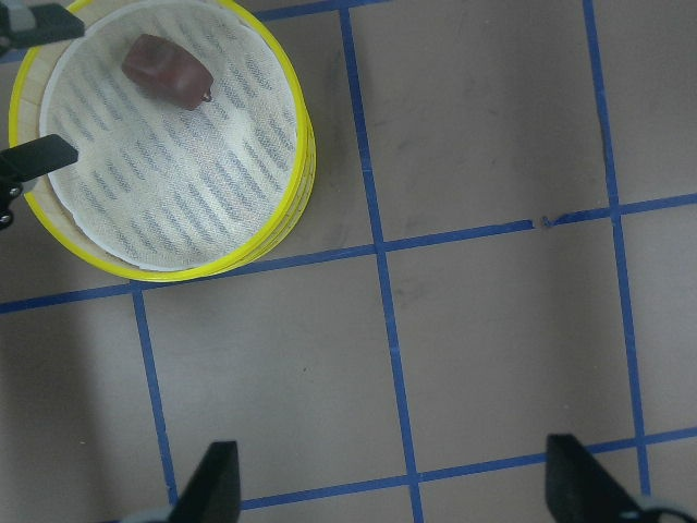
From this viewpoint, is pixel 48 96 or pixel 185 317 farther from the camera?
pixel 185 317

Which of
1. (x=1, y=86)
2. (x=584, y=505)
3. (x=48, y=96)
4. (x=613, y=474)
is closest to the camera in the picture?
(x=584, y=505)

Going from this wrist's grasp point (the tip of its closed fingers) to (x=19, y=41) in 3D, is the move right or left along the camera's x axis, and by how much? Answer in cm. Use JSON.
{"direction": "left", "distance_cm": 16.2}

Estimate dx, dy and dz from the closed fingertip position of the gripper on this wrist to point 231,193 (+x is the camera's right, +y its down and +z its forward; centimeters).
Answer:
(-11.0, -11.2, 24.4)

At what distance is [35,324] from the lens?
0.50 meters

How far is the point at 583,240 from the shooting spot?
50.2 cm

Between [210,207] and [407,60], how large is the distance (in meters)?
0.24

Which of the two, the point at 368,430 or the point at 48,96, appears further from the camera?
the point at 368,430

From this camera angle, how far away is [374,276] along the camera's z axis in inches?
19.71

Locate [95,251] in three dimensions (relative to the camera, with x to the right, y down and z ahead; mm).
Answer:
(-194, -5, 376)

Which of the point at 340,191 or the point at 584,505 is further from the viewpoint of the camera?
the point at 340,191

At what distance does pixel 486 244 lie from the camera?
1.643 ft

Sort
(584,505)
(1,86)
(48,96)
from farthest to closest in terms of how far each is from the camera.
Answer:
(1,86) → (48,96) → (584,505)

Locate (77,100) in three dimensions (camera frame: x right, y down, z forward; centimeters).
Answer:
(-21.9, -12.4, 39.5)

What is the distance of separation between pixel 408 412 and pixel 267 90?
0.33 metres

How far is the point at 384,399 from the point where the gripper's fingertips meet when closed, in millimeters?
360

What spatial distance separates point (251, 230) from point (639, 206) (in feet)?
1.25

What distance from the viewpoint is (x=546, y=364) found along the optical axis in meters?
0.51

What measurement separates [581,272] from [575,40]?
0.744ft

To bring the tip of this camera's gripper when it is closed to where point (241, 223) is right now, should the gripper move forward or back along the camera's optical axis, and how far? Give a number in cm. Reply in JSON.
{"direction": "forward", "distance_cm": 24.4}

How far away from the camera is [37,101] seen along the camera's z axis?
0.38 m

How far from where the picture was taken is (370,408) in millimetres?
510

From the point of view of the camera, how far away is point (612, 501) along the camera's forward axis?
0.11m

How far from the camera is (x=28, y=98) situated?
0.37 metres

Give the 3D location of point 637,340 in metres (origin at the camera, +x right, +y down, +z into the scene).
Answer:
(0.287, 0.084, 0.510)

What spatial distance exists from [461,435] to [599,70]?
387mm

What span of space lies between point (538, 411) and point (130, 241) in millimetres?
419
